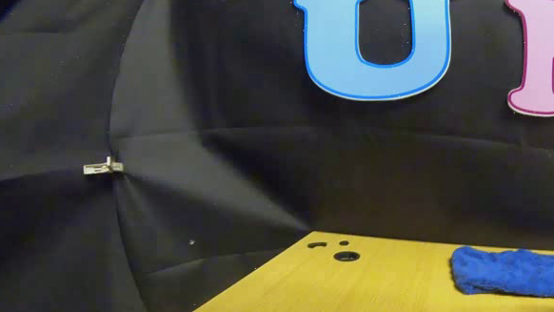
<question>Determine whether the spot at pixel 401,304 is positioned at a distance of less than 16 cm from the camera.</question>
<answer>No</answer>
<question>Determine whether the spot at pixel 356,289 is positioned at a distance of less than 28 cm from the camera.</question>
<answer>No</answer>
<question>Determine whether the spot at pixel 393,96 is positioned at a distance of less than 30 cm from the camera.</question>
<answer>No</answer>
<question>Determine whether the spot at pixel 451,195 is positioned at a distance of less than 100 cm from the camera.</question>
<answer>Yes</answer>
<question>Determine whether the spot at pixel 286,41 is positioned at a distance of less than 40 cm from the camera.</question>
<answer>No</answer>
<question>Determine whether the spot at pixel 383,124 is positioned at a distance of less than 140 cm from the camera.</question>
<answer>Yes</answer>
